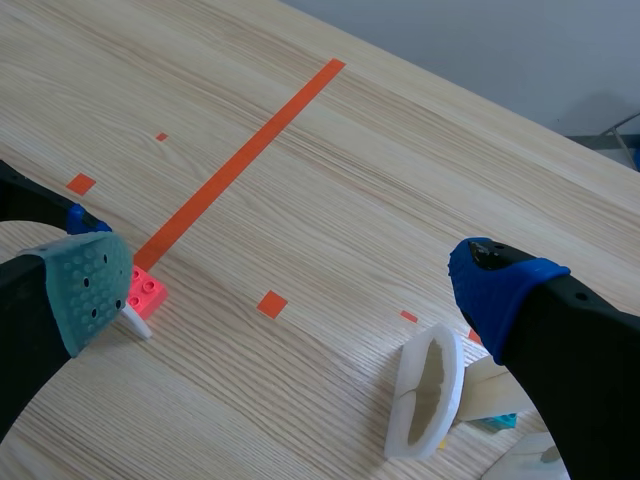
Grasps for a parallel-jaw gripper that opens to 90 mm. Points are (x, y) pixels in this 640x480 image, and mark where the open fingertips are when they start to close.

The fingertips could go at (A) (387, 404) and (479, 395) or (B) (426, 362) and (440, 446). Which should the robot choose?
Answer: A

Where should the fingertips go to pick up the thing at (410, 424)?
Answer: [[396, 368], [477, 393]]

